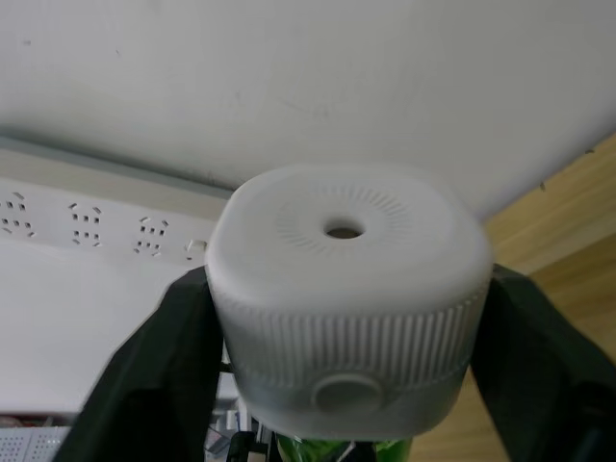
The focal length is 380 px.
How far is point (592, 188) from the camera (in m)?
0.219
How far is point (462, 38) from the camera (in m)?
0.197
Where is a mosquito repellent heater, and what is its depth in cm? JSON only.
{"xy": [349, 271], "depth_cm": 6.5}
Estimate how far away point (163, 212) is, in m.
0.240
